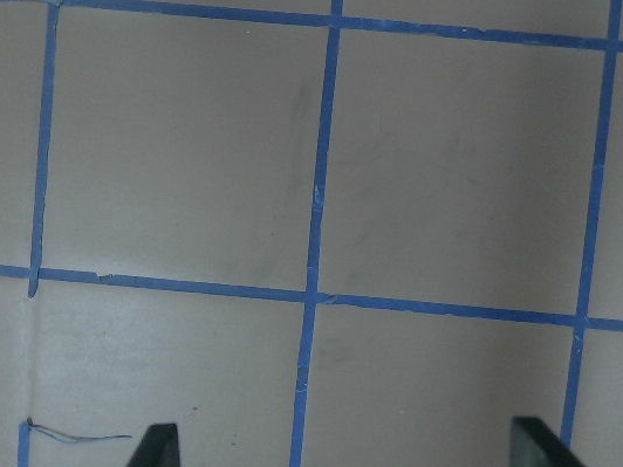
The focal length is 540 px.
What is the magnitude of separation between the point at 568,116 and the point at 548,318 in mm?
176

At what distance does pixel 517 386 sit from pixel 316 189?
0.250 meters

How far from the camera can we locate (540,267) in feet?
1.573

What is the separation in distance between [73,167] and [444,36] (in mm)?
341

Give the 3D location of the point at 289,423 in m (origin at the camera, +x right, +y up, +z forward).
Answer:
(-0.020, -0.171, 0.488)

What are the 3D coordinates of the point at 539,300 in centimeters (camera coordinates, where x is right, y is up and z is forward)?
(20.0, -5.9, 48.1)

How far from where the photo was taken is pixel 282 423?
0.488 metres

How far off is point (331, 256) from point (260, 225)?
69mm

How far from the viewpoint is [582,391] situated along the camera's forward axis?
0.486 metres

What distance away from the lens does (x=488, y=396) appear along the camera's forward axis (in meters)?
0.487

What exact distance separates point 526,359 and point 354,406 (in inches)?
6.21

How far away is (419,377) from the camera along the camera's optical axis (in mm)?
486

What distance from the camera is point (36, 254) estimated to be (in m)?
0.479

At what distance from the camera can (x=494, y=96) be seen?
18.53 inches

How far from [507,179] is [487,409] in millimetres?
204

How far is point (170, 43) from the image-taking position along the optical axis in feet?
1.536

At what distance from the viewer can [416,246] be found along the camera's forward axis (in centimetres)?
47.9

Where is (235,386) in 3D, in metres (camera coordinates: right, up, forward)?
(-0.068, -0.138, 0.487)
